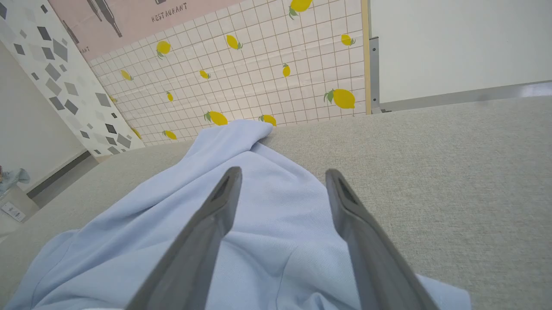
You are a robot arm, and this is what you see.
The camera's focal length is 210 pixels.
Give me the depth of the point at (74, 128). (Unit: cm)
134.1 cm.
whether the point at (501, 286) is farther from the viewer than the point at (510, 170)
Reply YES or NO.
NO.
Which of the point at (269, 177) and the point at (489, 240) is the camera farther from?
The point at (269, 177).
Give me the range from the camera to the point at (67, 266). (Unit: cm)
22.5 cm.
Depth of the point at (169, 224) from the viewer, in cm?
24.5 cm.
